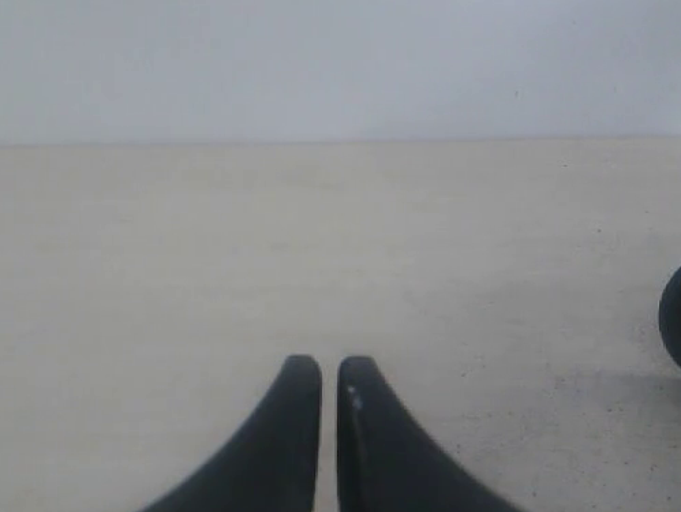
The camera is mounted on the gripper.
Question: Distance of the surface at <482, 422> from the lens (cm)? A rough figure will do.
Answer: 30

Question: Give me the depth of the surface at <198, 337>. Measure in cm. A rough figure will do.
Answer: 35

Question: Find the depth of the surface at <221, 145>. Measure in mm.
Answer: 548

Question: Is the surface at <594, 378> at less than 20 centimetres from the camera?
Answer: no

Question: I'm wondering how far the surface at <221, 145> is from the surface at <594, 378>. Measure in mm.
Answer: 350

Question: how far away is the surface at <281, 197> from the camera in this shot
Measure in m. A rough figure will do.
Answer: 0.47

